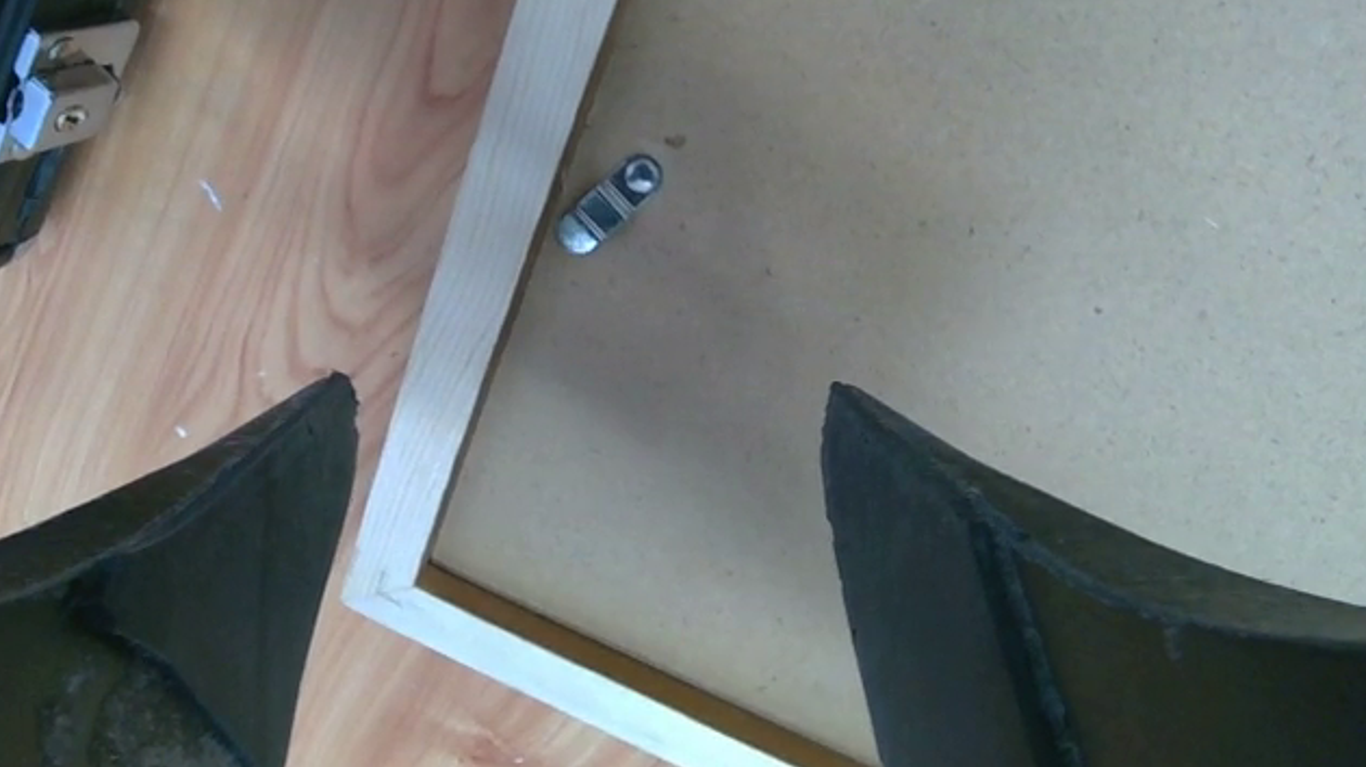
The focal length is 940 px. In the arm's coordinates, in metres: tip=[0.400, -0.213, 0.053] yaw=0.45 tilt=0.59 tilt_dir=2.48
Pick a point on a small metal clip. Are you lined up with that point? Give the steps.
Small metal clip: at (619, 196)
Where the gripper would land: (641, 314)
Error right in the picture ≈ -0.003 m
Error up in the picture ≈ 0.025 m
Picture right, in the arm's axes = (cos(yaw), sin(yaw)) = (cos(0.45), sin(0.45)) = (0.900, 0.435)
Picture up, in the arm's axes = (-sin(yaw), cos(yaw)) = (-0.435, 0.900)
Move = error right · picture right + error up · picture up = -0.003 · (0.900, 0.435) + 0.025 · (-0.435, 0.900) = (-0.014, 0.021) m
Goal = tip + move = (0.400, -0.213) + (-0.014, 0.021) = (0.386, -0.192) m
Length of the move = √((-0.014)² + 0.021²) = 0.025 m
Lined up (within 0.02 m)? 0.025 ≥ 0.02, so no
